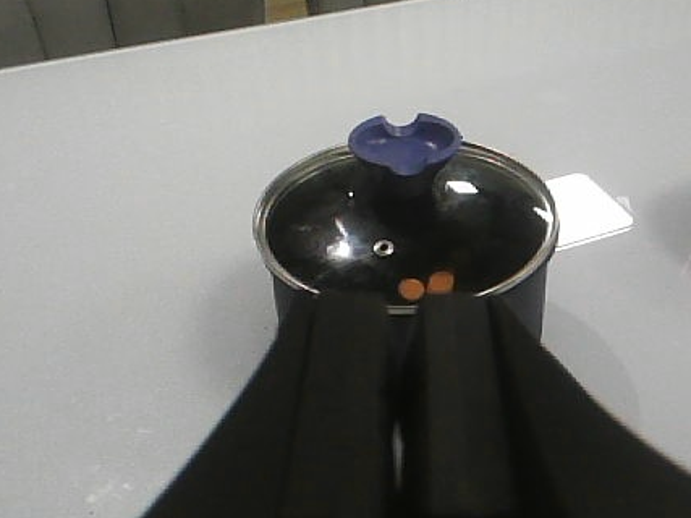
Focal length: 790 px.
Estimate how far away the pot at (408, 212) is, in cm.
43.6
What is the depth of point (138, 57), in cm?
87.1
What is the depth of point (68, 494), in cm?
40.3
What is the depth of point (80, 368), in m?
0.477
